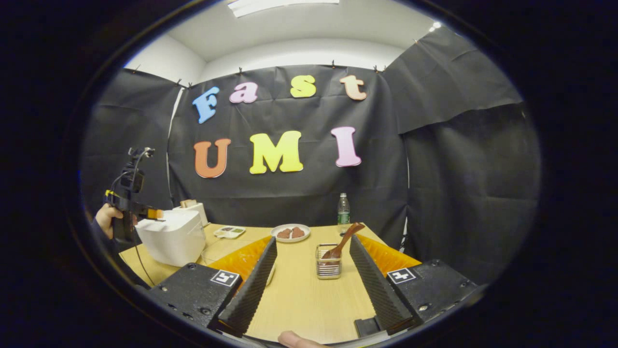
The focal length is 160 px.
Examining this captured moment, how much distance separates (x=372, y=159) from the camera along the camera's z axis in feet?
3.24

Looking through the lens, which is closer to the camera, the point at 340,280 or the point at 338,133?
the point at 340,280

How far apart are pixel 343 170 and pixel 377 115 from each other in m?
0.56

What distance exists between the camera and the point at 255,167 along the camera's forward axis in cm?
98.2

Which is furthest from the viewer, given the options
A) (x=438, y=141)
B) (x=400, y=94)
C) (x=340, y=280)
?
(x=400, y=94)

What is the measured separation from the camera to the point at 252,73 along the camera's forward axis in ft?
3.19

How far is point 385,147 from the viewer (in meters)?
0.98

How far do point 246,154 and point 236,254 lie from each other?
3.225 ft

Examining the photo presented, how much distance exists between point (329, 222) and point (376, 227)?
0.35 metres

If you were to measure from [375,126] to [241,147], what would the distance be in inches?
37.85

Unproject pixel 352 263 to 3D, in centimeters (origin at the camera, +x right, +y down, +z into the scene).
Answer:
(14.2, 32.9, 43.3)

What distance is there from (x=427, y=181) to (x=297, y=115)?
39.87 inches

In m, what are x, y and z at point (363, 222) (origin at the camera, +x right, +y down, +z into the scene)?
(0.360, 0.342, 0.965)

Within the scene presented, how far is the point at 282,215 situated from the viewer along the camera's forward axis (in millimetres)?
966

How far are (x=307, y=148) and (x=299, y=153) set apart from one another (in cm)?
6.8

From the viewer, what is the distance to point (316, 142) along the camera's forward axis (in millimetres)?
1018

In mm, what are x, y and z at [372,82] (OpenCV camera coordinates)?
(541, -935, 1038)

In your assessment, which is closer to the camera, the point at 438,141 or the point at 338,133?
the point at 438,141

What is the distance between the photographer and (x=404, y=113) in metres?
0.89

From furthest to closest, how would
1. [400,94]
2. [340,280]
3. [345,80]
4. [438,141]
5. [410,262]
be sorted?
[345,80] > [400,94] > [438,141] > [340,280] > [410,262]

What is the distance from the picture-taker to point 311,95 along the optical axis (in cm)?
104.3

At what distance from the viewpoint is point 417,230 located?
0.81 metres
